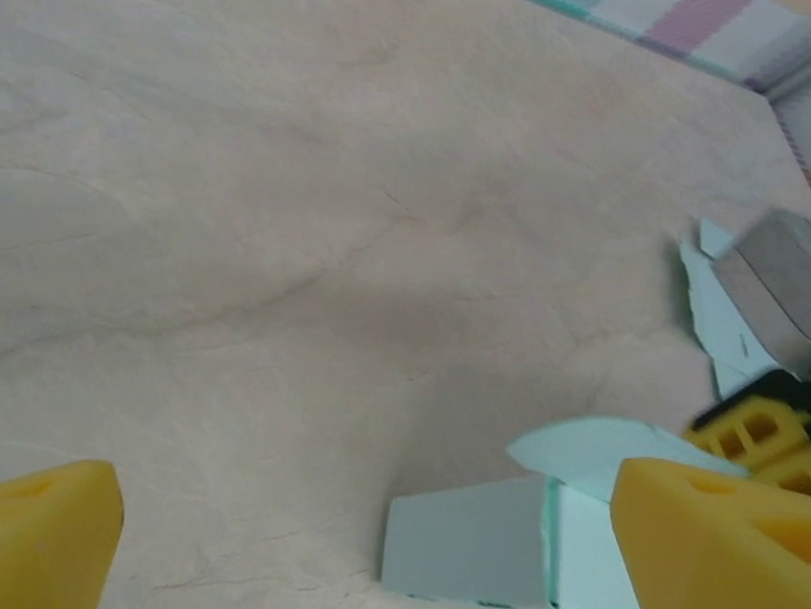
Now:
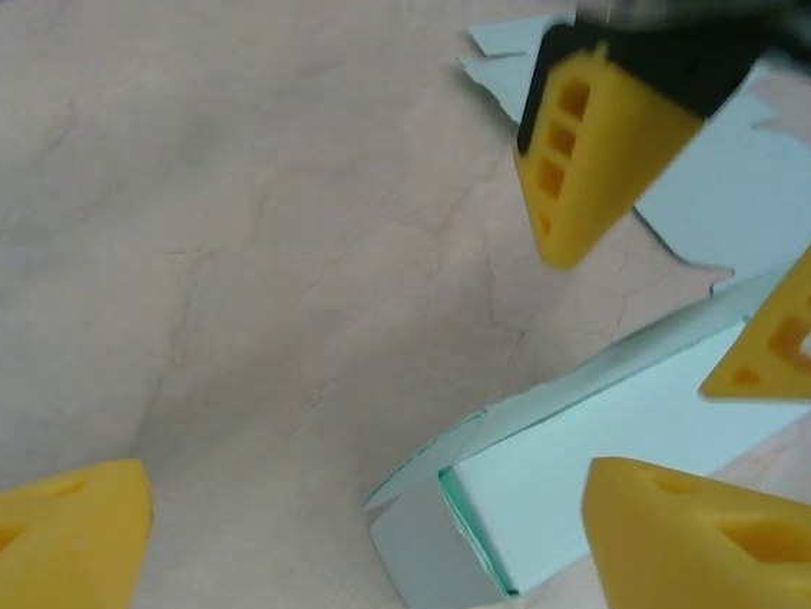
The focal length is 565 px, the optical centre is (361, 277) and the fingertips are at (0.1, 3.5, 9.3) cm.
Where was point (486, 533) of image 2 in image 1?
[558, 549]
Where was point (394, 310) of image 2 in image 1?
[509, 364]
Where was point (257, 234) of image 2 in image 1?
[452, 234]
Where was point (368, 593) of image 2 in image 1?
[352, 535]
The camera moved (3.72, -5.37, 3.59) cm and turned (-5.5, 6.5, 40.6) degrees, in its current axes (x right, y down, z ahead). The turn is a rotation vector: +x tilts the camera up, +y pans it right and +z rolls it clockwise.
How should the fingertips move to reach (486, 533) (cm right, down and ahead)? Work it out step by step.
Same point in image 1: (558, 549)
Lens distortion: small
Without the rotation = (558, 549) rotated by (5.5, -6.5, -40.6) degrees = (590, 322)
Shift in y = 322 - 533 = -211 px
Pixels from centre = 322 - 277 = 45 px
Depth = (focal length * move down - pixels from centre * move ahead) / shift = (565 * (-5.37) - 45 * 3.59) / (-211) = (-3034.05 - 161.55) / (-211) = -3195.6 / (-211) = 15.1 cm
Right of the camera = (x - centre x) * depth / focal length = (486 - 361) * 15.1 / 565 = 3.3 cm
Down from the camera = (y - centre y) * depth / focal length = (533 - 277) * 15.1 / 565 = 6.8 cm
Offset = (right, down, depth) - fingertips = (3.3, 6.8, 15.1) - (0.1, 3.5, 9.3) = (3.2, 3.3, 5.8) cm
Between the fingers? no
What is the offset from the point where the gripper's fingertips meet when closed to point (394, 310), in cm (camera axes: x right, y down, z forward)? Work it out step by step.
Same point in image 1: (509, 364)
Lens distortion: small
Without the rotation = (509, 364) rotated by (5.5, -6.5, -40.6) degrees = (449, 220)
Shift in y = 220 - 310 = -90 px
Pixels from centre = 220 - 277 = -57 px
Depth = (focal length * move down - pixels from centre * move ahead) / shift = (565 * (-5.37) - (-57) * 3.59) / (-90) = (-3034.05 - (-204.63)) / (-90) = -2829.42 / (-90) = 31.4 cm
Right of the camera = (x - centre x) * depth / focal length = (394 - 361) * 31.4 / 565 = 1.8 cm
Down from the camera = (y - centre y) * depth / focal length = (310 - 277) * 31.4 / 565 = 1.8 cm
Offset = (right, down, depth) - fingertips = (1.8, 1.8, 31.4) - (0.1, 3.5, 9.3) = (1.7, -1.7, 22.1) cm
Between the fingers? no
